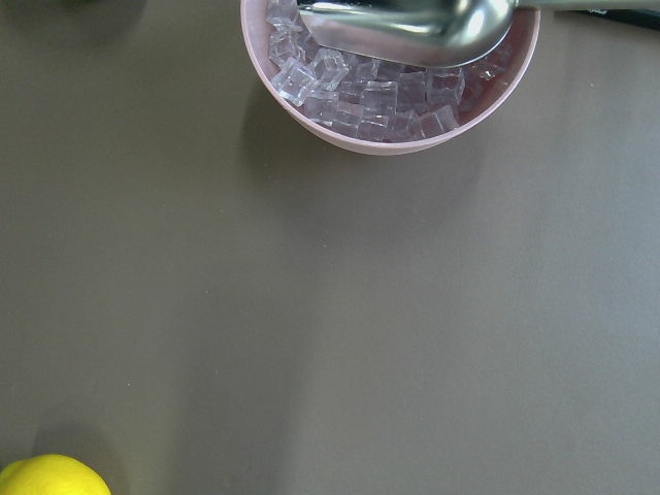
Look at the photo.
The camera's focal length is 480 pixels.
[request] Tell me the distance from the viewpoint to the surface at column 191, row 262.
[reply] 393 mm
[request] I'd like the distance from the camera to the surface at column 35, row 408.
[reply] 379 mm
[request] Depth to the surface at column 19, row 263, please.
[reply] 394 mm
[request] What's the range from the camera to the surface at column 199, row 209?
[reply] 398 mm
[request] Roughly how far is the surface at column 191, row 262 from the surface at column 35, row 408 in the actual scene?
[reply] 168 mm
